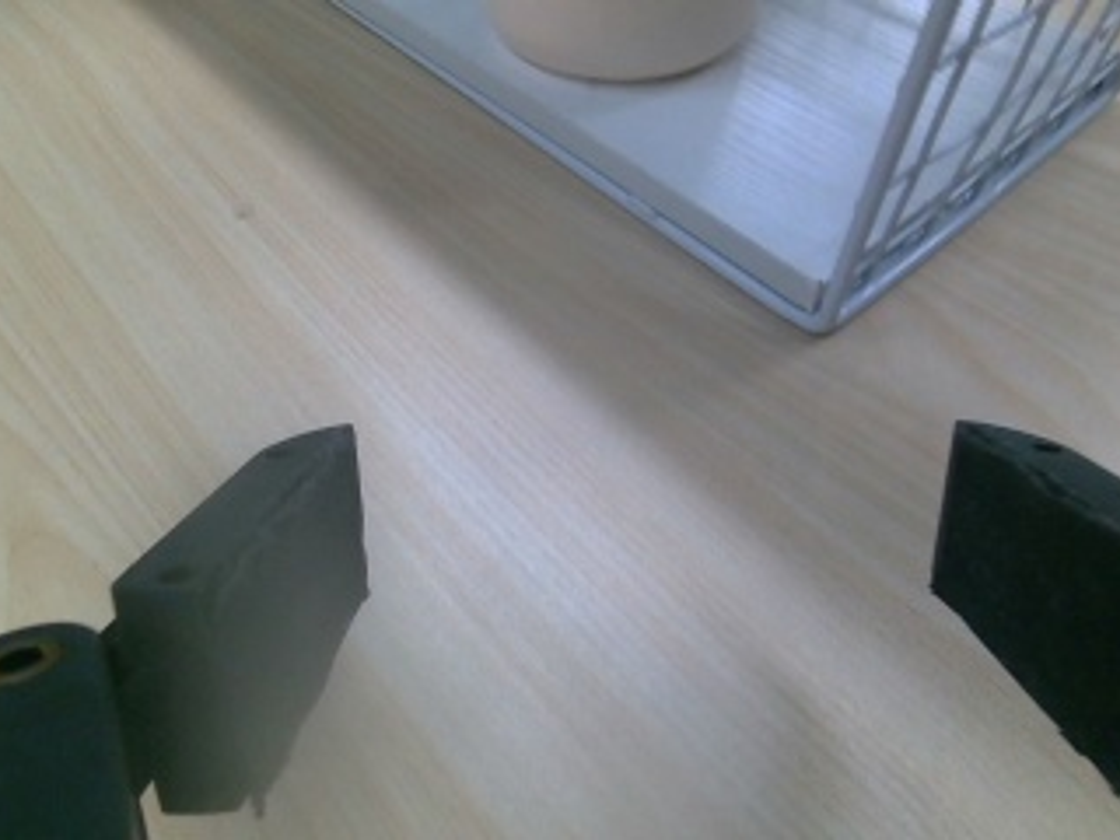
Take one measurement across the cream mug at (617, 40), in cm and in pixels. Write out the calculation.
Real span ≈ 6.8 cm
Endpoints: (505, 40), (740, 40)
Apparent span = 740 − 505 = 235 px
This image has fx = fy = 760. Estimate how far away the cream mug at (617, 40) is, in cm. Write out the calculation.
Depth = focal length × real span ÷ apparent span = 760 × 6.8 ÷ 235 = 22.0 cm
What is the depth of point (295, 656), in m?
0.08
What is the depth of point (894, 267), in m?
0.19
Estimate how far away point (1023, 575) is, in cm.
8.5
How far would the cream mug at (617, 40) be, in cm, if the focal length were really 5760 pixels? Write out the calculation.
Depth = focal length × real span ÷ apparent span = 5760 × 6.8 ÷ 235 = 166.7 cm
